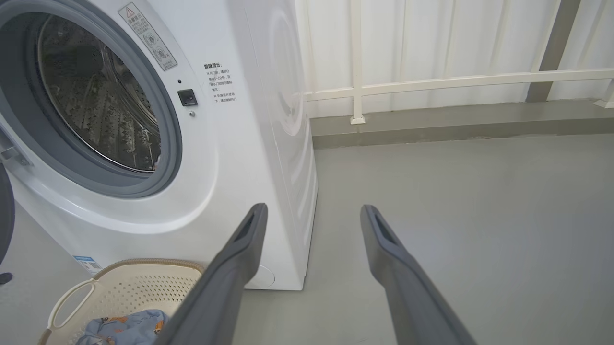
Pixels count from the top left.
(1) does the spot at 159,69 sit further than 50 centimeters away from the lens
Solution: no
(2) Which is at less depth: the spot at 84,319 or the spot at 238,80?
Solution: spot at 238,80
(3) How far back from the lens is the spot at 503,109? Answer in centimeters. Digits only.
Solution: 100.9
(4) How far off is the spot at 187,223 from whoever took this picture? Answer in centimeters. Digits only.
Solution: 41.9
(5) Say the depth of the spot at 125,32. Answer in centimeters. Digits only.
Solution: 27.0
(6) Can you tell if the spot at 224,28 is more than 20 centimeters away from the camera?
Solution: yes
